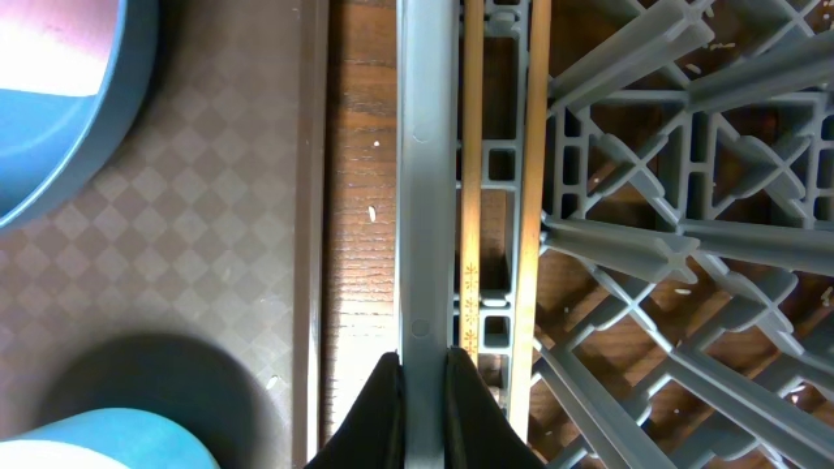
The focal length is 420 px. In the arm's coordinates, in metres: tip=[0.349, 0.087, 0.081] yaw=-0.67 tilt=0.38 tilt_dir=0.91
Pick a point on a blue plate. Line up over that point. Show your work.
Blue plate: pixel (61, 132)
Spot straight below the gripper: (412, 387)
Error right in the picture ≈ -0.150 m
Error up in the picture ≈ 0.073 m
Picture right, in the arm's axes = (cos(yaw), sin(yaw)) = (cos(-0.67), sin(-0.67)) = (0.784, -0.621)
Picture up, in the arm's axes = (-sin(yaw), cos(yaw)) = (0.621, 0.784)
Move = error right × picture right + error up × picture up = -0.150 × (0.784, -0.621) + 0.073 × (0.621, 0.784) = (-0.072, 0.150) m
Target = tip + move = (0.349, 0.087) + (-0.072, 0.150) = (0.277, 0.237) m
Distance to move = √((-0.072)² + 0.150²) = 0.166 m
Lined up to begin with (within 0.02 m)? 0.166 ≥ 0.02, so no
